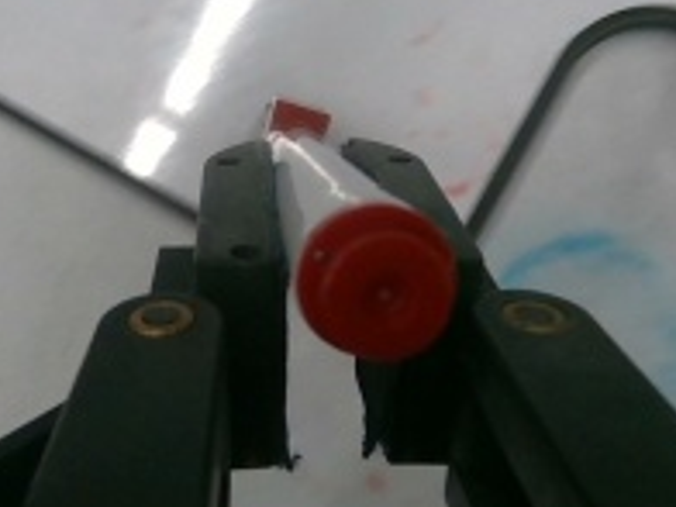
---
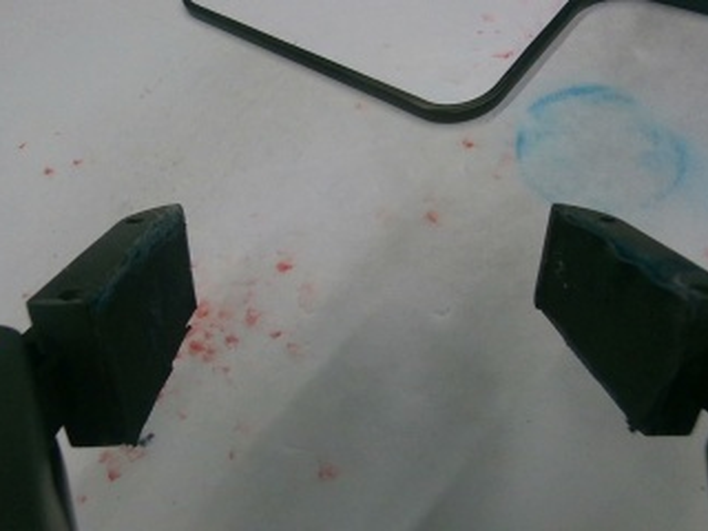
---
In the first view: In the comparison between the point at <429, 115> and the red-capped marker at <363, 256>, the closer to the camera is the red-capped marker at <363, 256>.
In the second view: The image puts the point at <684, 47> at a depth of 15.5 centimetres.
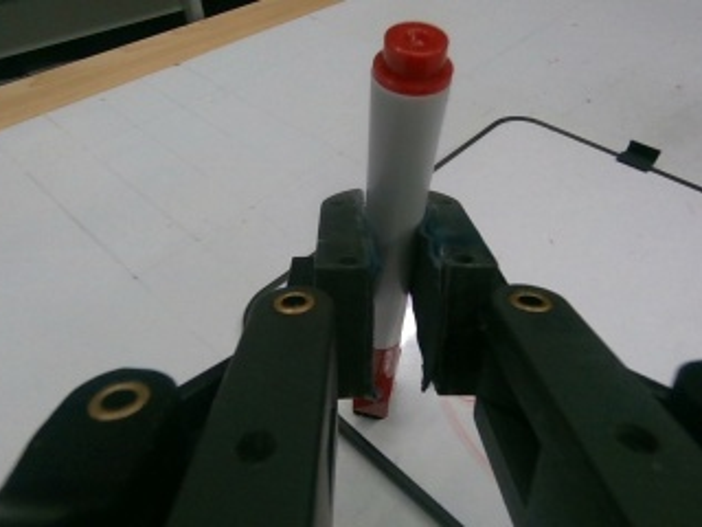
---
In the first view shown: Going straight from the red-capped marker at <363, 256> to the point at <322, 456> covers 9.7 centimetres.
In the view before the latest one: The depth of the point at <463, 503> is 10.6 centimetres.
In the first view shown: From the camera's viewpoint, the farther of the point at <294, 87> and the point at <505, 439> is the point at <294, 87>.
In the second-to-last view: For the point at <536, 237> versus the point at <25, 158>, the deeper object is the point at <25, 158>.
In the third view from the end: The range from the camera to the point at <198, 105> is 16.6 centimetres.
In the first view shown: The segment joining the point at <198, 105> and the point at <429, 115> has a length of 5.1 centimetres.
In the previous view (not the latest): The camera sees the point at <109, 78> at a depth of 20.1 centimetres.
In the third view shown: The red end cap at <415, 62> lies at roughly 7.4 centimetres from the camera.
